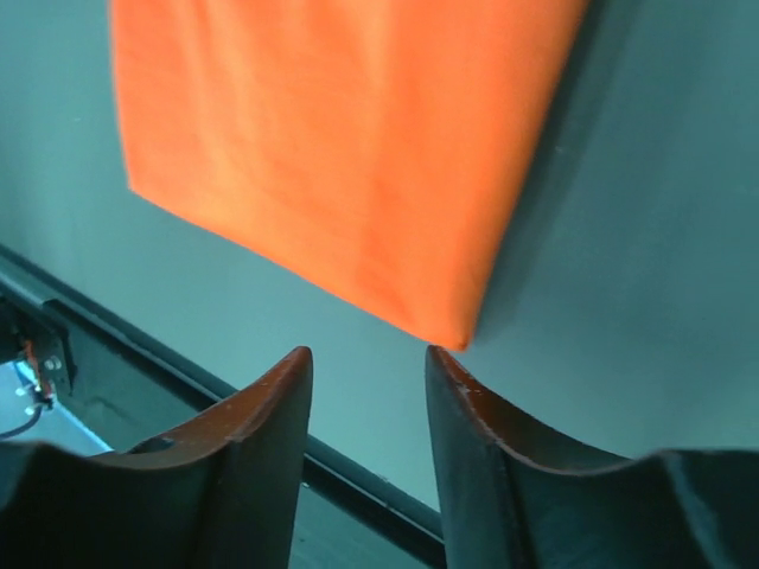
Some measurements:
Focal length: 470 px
Distance from the fingertips to the fabric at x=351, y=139: 3.1 inches.
